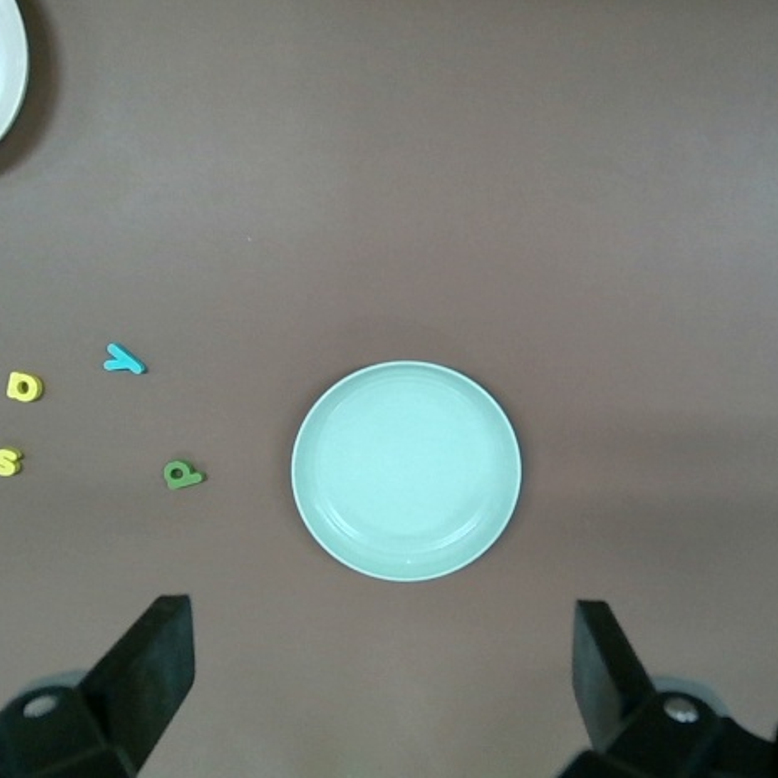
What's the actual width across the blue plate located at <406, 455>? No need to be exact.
The blue plate located at <406, 455>: about 0.20 meters.
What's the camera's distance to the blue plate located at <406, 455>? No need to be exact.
It's roughly 0.58 meters from the lens.
